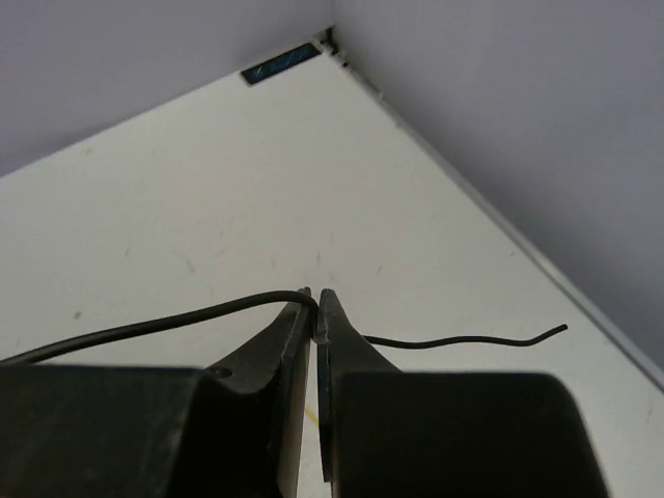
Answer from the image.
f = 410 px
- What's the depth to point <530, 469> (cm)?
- 3.1 cm from the camera.
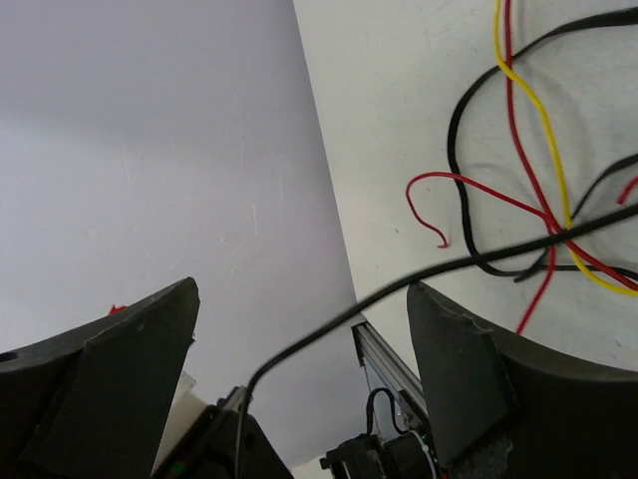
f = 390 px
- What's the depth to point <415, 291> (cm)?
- 14.2 cm from the camera.
